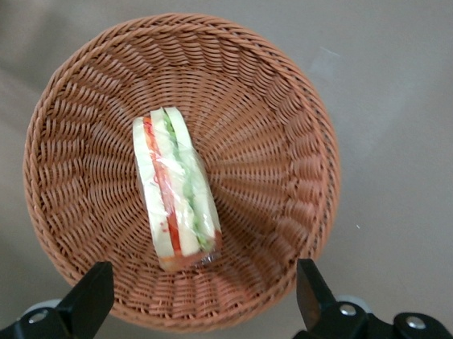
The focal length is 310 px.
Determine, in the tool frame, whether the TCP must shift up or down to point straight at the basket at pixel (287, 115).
up
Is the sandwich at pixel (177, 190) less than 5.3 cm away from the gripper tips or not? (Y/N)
N
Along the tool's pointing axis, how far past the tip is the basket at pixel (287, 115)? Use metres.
0.155 m
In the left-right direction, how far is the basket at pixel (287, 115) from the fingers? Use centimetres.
7.3 cm to the right
